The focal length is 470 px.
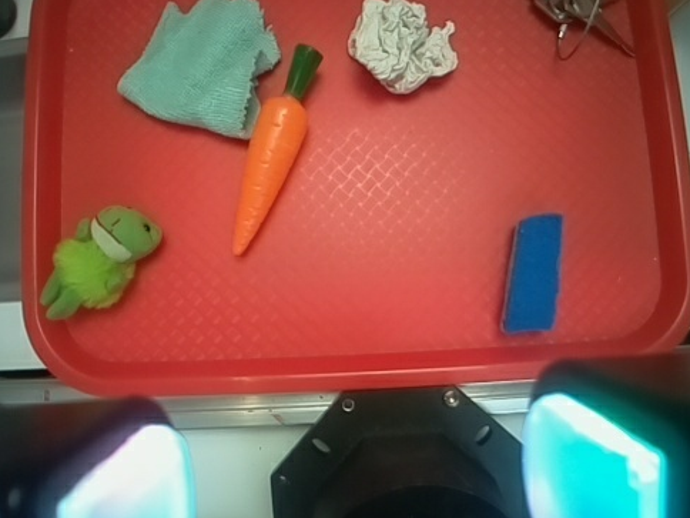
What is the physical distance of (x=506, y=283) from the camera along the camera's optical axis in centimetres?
29.3

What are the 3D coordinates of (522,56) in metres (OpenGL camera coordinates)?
(0.117, 0.134, -0.302)

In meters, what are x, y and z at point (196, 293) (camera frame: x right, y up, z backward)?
(-0.094, -0.021, -0.298)

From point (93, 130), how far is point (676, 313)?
0.392m

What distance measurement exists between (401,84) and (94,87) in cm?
20.3

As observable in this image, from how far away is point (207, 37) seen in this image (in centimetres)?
30.4

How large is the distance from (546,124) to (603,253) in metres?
0.091

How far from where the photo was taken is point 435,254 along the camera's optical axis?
0.295 metres

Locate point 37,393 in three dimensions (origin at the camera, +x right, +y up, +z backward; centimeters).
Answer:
(-20.1, -8.7, -30.1)

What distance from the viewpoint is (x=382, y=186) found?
0.299 meters

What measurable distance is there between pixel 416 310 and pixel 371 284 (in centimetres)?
3.3

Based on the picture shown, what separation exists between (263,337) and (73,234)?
0.140m

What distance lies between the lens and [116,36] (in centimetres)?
31.3

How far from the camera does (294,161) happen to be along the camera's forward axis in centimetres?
30.1

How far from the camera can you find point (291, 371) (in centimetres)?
28.1

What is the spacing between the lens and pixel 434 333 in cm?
29.1

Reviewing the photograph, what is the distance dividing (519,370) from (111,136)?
0.299 meters

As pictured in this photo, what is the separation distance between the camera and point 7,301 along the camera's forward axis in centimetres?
30.5
